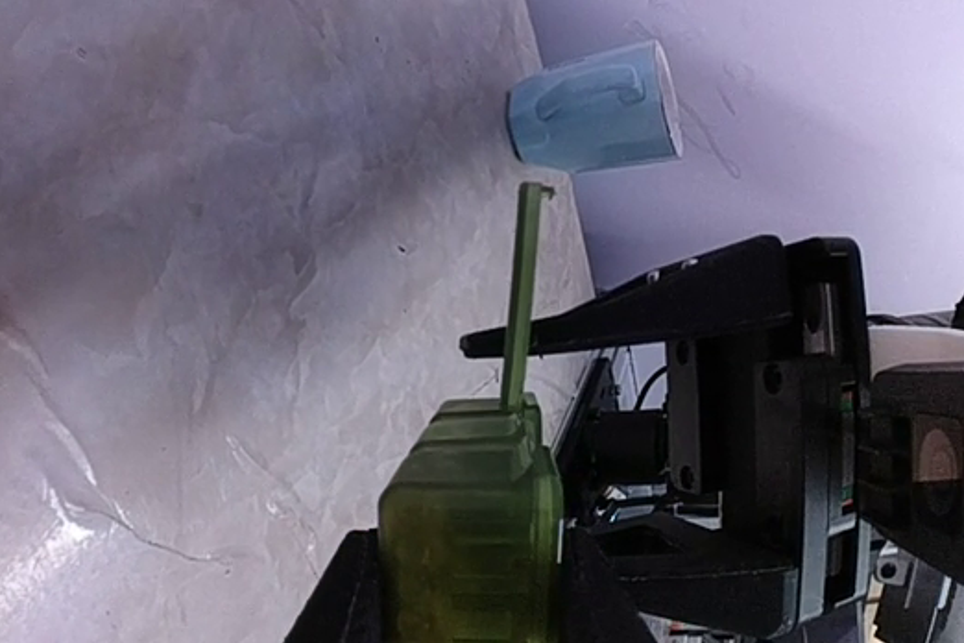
Query: Suppose scene points in front of the lens get negative z values. Which object's z is the minimum of the two, the strip at (468, 538) or the mug at (593, 108)?
Result: the mug
Query: Were the two exactly the same model, which would appear tinier in this gripper's view, the strip at (468, 538) or the mug at (593, 108)?
Result: the mug
Query: With image rows numbered from the top starting at zero, is the row number of the strip at (468, 538) smaller than that of the mug at (593, 108)?
Result: no
